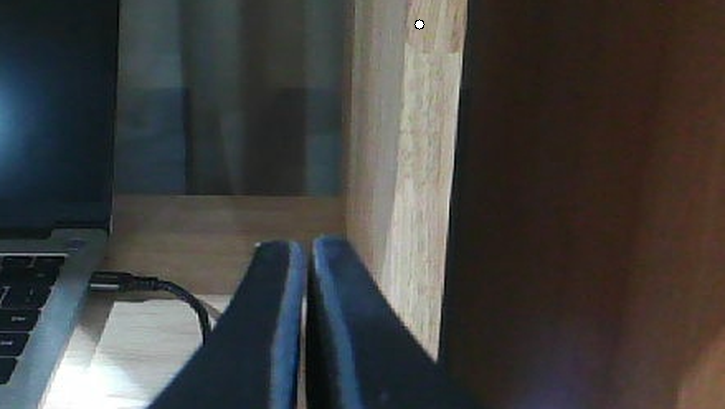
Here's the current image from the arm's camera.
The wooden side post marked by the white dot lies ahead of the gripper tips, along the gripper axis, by 138 millimeters.
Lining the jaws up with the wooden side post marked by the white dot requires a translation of 37 millimeters to the right and 2 millimeters up.
